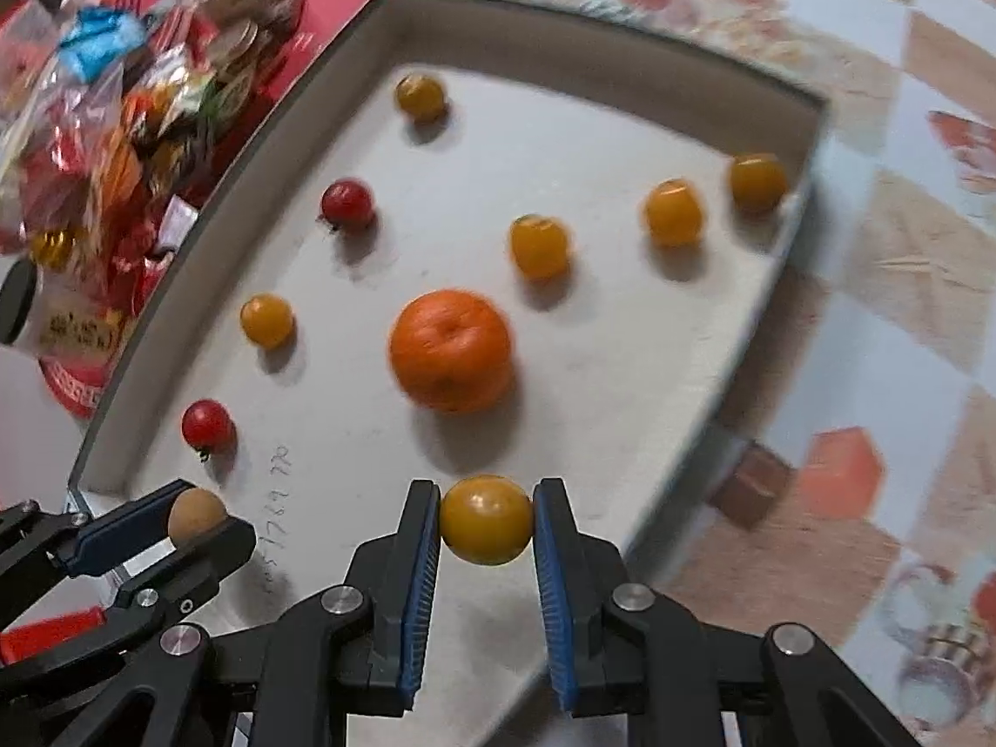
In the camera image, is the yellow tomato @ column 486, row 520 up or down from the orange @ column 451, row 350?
down

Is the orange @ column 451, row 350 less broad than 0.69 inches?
no

